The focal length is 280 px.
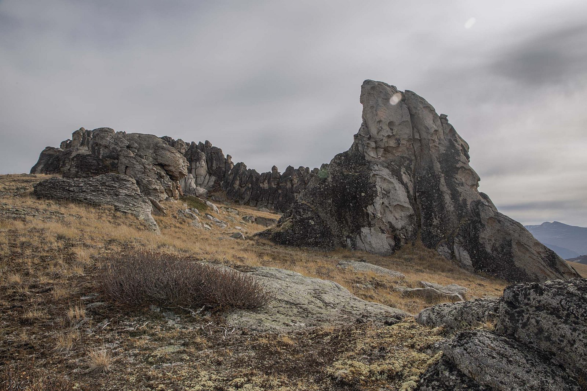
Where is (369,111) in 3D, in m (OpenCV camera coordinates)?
(7.17, -7.99, 26.12)

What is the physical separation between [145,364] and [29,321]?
2.68 metres

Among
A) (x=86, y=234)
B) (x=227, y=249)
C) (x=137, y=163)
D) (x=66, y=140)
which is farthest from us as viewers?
(x=66, y=140)

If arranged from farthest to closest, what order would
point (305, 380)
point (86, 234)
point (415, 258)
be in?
point (415, 258) > point (86, 234) > point (305, 380)

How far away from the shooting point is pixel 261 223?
43812 millimetres

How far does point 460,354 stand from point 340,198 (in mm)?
21106

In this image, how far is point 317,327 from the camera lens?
532 cm

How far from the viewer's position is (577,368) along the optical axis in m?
2.45

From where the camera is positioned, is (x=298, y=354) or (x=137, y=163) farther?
(x=137, y=163)

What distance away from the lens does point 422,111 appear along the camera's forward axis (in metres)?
25.6

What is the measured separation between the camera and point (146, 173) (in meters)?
26.6

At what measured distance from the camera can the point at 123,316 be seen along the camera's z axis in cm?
519

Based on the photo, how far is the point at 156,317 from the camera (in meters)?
5.23

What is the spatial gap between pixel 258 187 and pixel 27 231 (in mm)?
62101

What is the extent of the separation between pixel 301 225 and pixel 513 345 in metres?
20.2

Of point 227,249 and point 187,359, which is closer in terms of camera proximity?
point 187,359

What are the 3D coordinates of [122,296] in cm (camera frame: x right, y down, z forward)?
(-351, 208, 566)

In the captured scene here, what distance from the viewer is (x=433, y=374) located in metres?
2.76

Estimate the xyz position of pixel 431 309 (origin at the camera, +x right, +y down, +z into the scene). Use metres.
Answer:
(2.48, 2.04, 4.95)

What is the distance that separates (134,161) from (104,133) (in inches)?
207

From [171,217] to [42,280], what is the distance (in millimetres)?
17982

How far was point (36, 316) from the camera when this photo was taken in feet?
15.8
